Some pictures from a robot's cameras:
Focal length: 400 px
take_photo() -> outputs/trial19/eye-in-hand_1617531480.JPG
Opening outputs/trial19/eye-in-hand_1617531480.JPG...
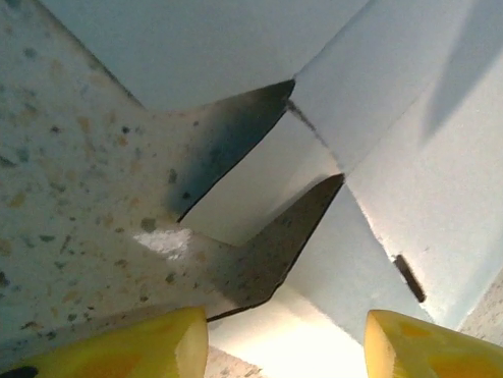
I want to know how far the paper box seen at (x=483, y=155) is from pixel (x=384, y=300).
7.0 cm

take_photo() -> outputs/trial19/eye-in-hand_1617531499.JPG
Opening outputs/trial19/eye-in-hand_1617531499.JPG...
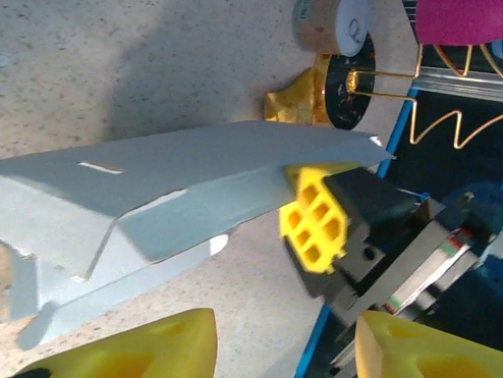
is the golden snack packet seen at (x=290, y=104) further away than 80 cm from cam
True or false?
False

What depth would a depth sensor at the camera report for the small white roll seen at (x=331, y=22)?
43.8 cm

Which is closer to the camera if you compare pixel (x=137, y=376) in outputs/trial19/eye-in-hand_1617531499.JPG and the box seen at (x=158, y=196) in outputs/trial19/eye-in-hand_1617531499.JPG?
Pixel (x=137, y=376) in outputs/trial19/eye-in-hand_1617531499.JPG

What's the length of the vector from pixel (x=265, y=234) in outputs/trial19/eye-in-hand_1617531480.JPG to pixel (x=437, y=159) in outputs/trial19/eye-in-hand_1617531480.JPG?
7.1 cm

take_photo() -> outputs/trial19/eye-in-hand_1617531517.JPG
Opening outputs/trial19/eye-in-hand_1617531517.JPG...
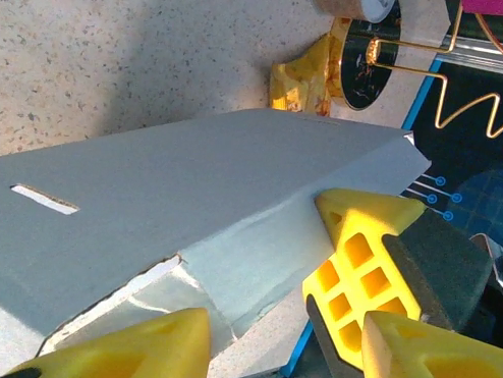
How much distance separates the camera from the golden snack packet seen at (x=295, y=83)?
38.4 cm

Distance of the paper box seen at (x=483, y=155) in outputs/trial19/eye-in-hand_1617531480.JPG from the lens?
15.1 cm

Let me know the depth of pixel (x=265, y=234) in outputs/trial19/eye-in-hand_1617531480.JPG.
10.7 cm

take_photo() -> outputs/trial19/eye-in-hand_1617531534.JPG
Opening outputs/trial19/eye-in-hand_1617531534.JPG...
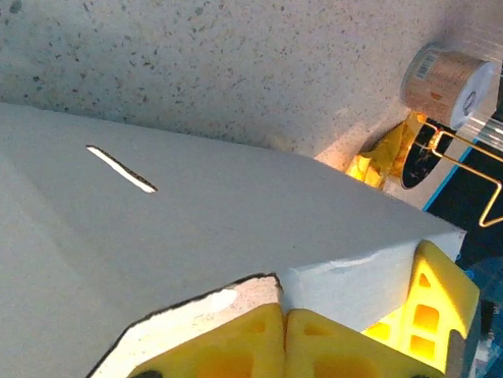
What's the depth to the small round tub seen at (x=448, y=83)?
37.6 cm

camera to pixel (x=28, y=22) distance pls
16.4 cm

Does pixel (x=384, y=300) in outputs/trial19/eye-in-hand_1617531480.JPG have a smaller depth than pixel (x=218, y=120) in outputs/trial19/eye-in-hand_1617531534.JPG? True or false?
True

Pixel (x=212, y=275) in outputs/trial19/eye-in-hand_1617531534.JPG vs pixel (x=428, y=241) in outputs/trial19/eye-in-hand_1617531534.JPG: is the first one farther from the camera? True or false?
False

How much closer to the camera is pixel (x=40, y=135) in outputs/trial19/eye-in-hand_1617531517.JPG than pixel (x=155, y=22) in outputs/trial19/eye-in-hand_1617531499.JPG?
7.8 cm

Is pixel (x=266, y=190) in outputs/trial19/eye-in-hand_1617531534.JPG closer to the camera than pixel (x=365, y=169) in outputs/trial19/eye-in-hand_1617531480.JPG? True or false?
False

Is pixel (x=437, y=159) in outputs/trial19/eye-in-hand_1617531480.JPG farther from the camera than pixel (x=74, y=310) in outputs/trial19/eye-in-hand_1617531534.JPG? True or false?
True

